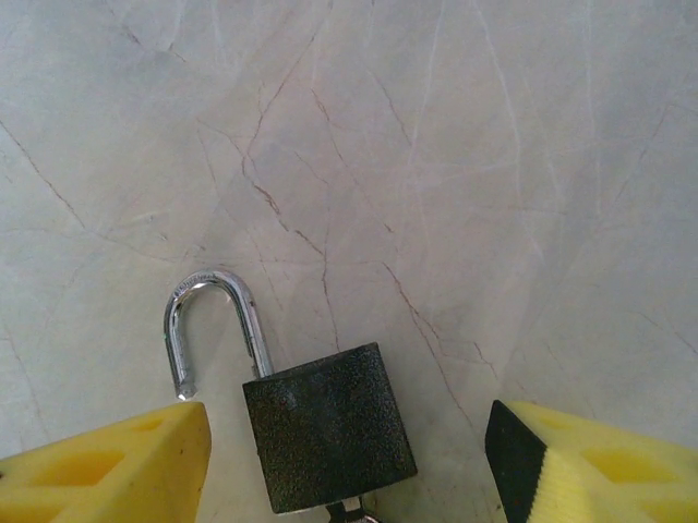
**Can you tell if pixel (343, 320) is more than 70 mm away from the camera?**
yes

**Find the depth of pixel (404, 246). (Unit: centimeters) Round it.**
11 cm

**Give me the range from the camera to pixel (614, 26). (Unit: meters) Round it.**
0.11 m

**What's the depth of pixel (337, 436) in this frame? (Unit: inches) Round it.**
3 in

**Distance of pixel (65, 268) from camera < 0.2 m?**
yes

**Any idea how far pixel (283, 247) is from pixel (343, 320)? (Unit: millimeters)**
25 mm

